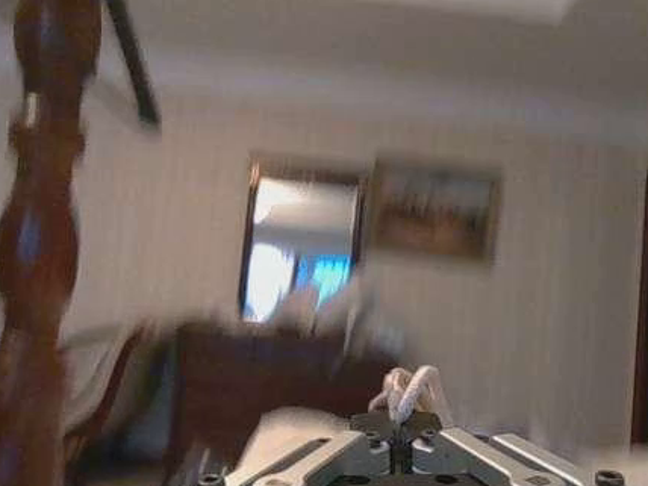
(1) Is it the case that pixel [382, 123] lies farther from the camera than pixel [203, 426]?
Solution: Yes
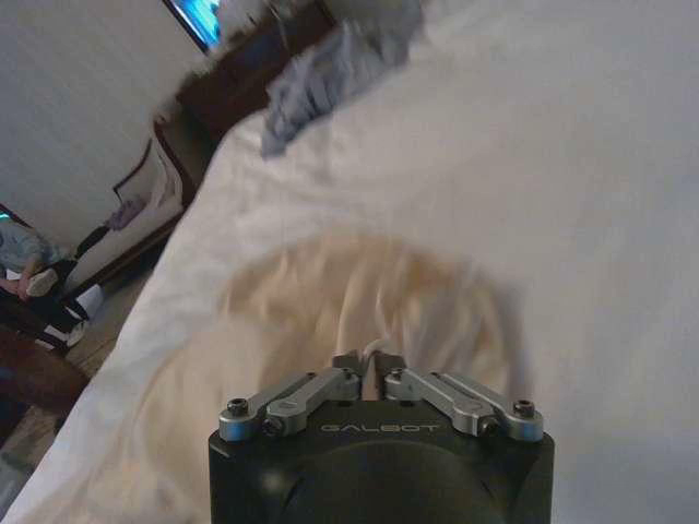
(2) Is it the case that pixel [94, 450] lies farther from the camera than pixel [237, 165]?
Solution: No
